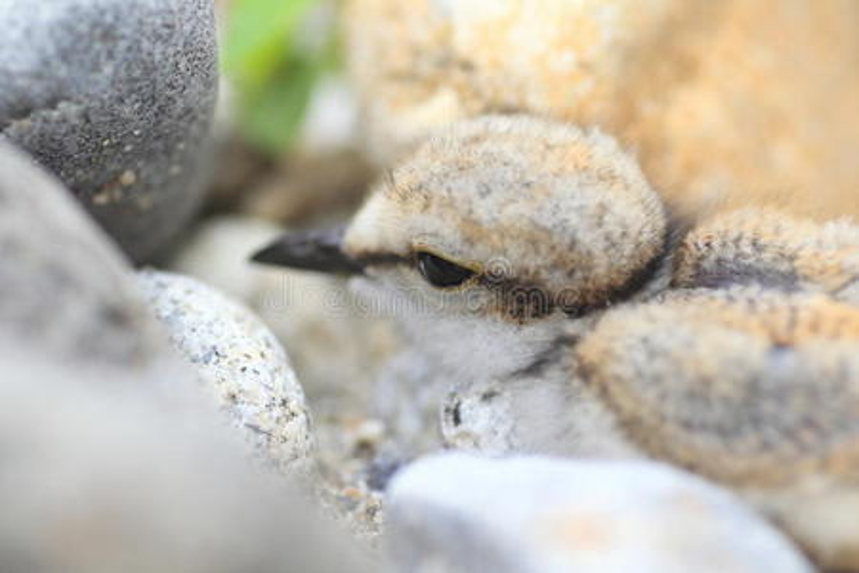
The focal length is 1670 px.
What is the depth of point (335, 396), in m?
0.184
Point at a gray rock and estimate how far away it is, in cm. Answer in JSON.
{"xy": [235, 365], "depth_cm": 14.8}
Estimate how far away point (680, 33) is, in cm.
18.5
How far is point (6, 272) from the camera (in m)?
0.119
